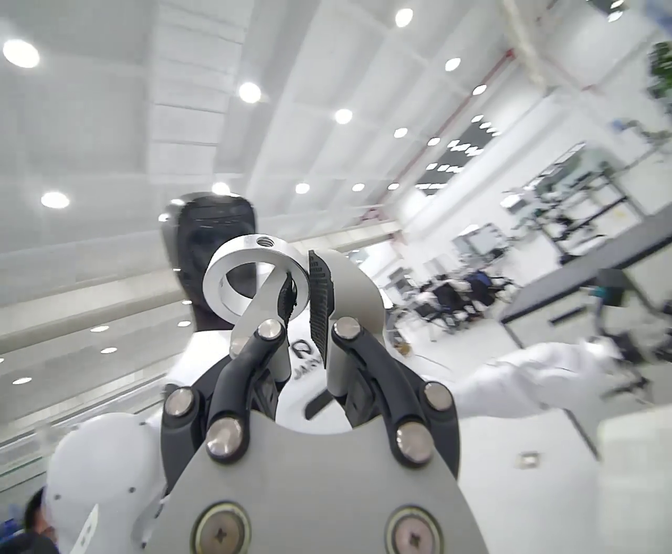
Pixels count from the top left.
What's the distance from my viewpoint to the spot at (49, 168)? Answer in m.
2.72 meters.
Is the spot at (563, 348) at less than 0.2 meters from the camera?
Nope.
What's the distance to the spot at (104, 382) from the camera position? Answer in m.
4.93 meters.
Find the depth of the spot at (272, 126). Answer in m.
3.97 meters.
